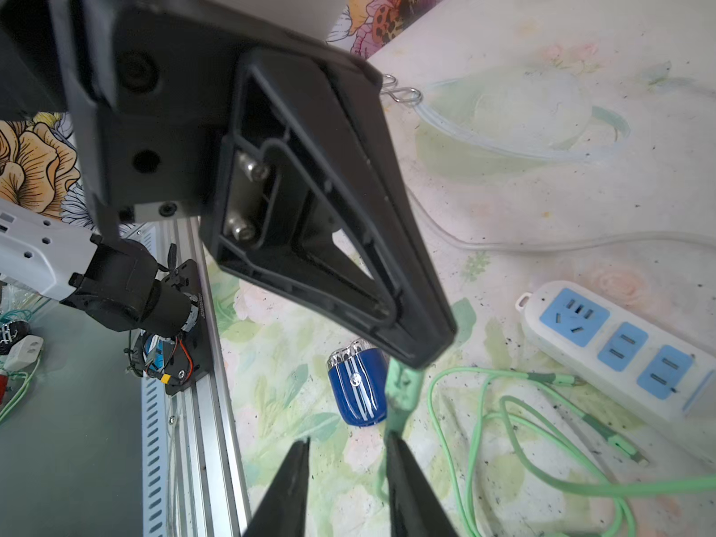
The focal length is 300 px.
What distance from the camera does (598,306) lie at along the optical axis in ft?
0.766

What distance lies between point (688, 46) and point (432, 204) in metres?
0.305

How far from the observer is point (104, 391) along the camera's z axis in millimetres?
432

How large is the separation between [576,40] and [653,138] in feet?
0.603

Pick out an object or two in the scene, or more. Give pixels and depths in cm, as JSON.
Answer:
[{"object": "electric shaver", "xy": [356, 391], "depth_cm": 26.3}, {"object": "white-and-blue power strip", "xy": [615, 344], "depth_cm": 21.9}]

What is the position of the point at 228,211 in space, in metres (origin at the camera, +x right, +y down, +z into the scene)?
(-0.043, -0.017, 0.098)

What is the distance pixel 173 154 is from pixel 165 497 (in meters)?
0.390

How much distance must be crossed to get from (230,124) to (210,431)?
361mm

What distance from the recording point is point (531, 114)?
1.250 feet

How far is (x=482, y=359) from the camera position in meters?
0.270

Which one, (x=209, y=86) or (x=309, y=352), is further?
(x=309, y=352)

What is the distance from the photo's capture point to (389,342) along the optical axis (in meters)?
0.085

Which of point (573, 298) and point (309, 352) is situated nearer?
point (573, 298)

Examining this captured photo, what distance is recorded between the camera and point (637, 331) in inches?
8.59

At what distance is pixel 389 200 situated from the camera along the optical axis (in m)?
0.082

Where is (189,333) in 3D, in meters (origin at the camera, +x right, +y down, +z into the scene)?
(-0.233, 0.085, 0.406)

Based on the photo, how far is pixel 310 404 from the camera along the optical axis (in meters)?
0.307

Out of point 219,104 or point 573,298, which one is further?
point 573,298
